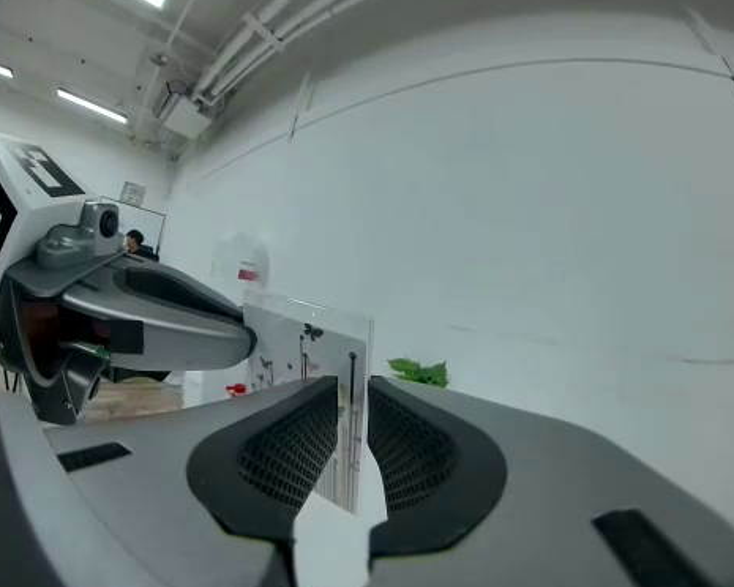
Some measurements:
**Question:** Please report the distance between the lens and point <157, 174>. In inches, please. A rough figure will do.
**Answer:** 132

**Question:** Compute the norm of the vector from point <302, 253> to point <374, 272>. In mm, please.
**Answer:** 445

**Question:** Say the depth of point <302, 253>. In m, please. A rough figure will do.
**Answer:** 1.16

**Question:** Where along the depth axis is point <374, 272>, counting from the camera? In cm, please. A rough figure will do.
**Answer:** 92

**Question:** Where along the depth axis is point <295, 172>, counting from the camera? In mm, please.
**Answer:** 1279

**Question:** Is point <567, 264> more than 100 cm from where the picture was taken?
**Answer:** no

